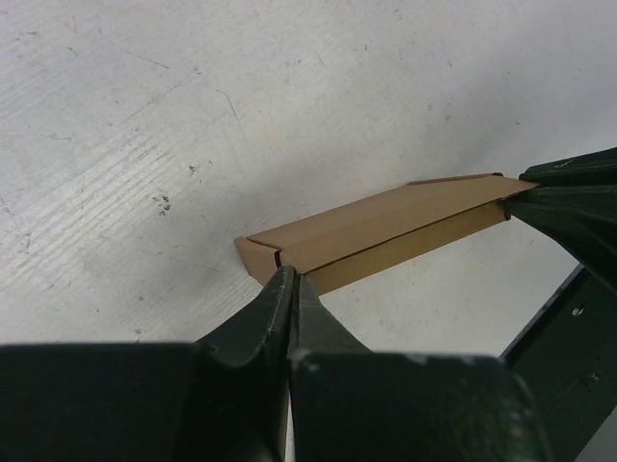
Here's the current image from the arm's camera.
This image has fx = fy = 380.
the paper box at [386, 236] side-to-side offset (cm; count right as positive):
+4.0
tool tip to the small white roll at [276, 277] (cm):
no small white roll in view
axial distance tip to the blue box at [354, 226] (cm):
no blue box in view
